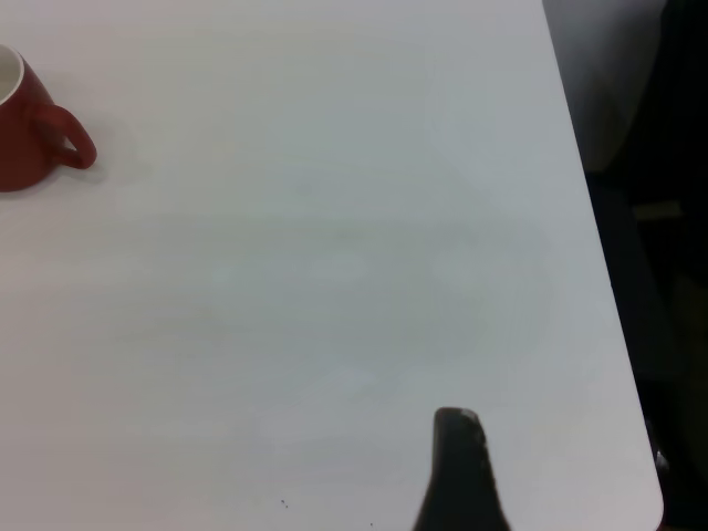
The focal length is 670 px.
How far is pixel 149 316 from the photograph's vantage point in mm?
490

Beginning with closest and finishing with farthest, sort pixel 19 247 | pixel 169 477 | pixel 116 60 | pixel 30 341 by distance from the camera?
pixel 169 477 < pixel 30 341 < pixel 19 247 < pixel 116 60

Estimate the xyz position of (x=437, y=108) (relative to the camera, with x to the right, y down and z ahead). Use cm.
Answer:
(7.9, -14.3, 59.4)

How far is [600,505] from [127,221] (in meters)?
0.40

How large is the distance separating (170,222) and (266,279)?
91 millimetres

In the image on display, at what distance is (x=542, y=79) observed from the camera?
2.016 ft

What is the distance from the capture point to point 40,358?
1.548 ft

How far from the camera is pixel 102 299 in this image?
0.49 metres

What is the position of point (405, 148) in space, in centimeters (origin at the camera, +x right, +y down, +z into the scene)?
(4.9, -10.4, 57.2)

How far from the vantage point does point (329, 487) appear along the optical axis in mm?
437

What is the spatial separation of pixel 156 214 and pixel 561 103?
363 millimetres

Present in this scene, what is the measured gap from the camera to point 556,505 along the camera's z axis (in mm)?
438

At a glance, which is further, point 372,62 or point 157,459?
point 372,62

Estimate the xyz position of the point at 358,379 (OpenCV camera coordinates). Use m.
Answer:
(0.008, 0.077, 0.472)

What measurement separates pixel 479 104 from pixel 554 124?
0.220 feet

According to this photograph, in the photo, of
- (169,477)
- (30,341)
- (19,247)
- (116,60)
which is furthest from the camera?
(116,60)

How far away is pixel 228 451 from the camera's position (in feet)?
1.46

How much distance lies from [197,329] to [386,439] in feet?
0.51

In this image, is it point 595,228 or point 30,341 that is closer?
point 30,341

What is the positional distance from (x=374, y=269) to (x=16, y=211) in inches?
11.13

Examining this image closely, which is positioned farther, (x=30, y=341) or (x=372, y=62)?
(x=372, y=62)

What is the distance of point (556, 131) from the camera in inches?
23.06

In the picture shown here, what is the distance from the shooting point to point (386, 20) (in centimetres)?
64.4
